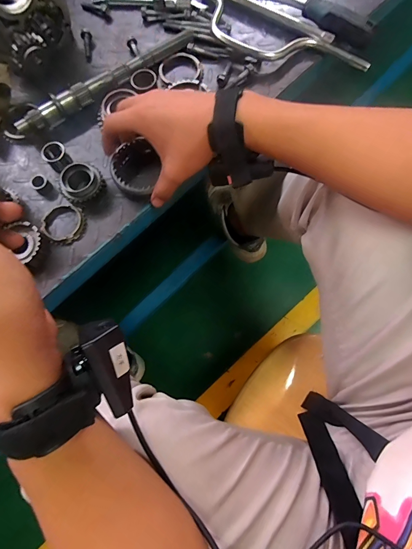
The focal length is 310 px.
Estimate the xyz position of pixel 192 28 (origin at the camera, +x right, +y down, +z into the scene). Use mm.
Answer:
(-20, -370, 466)

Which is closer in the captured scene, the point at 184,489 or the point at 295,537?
the point at 184,489

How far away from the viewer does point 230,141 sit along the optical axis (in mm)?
286

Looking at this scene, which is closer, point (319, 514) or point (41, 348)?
point (41, 348)

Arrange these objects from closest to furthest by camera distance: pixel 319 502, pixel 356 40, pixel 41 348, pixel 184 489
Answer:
pixel 41 348 < pixel 184 489 < pixel 319 502 < pixel 356 40

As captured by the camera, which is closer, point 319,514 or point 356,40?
point 319,514

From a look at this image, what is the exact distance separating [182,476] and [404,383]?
0.956 feet

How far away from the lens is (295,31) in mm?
461

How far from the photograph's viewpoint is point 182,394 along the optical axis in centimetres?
92.6

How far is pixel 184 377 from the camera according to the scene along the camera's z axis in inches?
37.84

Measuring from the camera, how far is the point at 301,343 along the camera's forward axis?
60.8 centimetres

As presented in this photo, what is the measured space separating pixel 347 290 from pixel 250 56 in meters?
0.357

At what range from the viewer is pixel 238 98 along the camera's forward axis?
0.954 ft

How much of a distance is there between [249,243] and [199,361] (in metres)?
0.461

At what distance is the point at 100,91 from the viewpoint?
0.430 meters

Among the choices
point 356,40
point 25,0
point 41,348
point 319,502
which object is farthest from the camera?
point 356,40

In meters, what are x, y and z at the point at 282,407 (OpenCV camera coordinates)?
(0.139, 0.242, 0.565)

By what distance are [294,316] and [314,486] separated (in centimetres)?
68.1

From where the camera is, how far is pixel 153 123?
0.317 meters

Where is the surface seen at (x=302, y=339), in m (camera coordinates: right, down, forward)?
(0.190, 0.129, 0.611)

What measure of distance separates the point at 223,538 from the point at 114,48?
2.045 feet

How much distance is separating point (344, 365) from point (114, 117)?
42.2cm

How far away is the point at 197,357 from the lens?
1.011 metres
